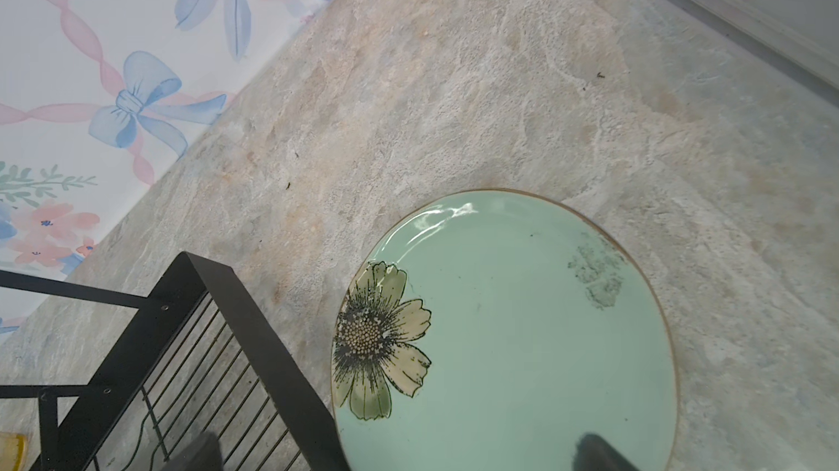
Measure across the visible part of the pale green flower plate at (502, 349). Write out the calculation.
True span ≈ 19.2 cm
Edges: (332, 382), (675, 382)
Span in the image = 675 - 332 = 343 px
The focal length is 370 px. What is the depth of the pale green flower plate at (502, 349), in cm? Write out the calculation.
Distance = focal length * true span / span in the image = 370 * 19.2 / 343 = 20.7 cm
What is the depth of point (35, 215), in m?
0.546
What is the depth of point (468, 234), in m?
0.242
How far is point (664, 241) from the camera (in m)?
0.218
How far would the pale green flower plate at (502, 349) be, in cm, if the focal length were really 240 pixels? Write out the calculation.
Distance = focal length * true span / span in the image = 240 * 19.2 / 343 = 13.4 cm
